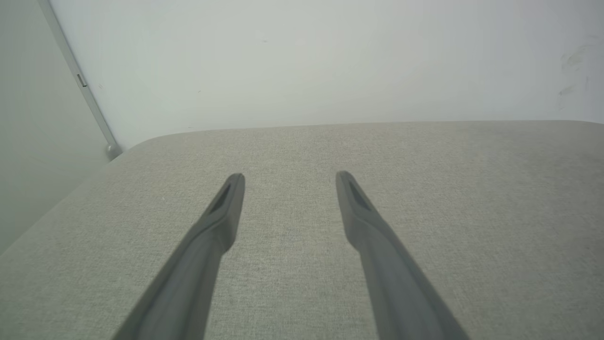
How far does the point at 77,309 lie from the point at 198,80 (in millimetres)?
606

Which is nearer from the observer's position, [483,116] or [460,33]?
[460,33]

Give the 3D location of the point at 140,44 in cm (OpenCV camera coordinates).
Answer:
(-44.4, -32.4, 61.3)

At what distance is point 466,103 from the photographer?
665 millimetres

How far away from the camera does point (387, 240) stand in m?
0.07

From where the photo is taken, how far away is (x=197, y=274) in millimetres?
66

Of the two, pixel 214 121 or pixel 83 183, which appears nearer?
pixel 83 183

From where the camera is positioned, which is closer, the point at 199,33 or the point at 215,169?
the point at 215,169

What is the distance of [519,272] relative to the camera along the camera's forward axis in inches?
7.85

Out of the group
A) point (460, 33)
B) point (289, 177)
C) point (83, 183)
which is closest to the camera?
point (289, 177)

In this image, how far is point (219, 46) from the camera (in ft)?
2.00

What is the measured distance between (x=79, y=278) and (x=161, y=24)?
621mm

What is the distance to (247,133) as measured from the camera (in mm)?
498

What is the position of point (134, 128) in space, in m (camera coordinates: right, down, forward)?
(-0.568, -0.113, 0.762)

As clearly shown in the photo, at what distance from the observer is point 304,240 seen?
24.1 centimetres

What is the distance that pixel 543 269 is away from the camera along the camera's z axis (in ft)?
0.65

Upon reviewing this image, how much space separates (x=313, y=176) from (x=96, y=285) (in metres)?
0.26

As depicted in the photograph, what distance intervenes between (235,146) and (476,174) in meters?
0.39

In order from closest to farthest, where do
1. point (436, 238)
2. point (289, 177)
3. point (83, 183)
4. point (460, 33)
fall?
point (436, 238) < point (289, 177) < point (83, 183) < point (460, 33)

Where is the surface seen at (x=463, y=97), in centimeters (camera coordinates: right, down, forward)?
(46.4, -18.9, 65.6)

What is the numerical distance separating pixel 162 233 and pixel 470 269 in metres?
0.32

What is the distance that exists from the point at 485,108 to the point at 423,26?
0.32 metres

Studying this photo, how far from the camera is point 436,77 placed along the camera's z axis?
0.63 meters
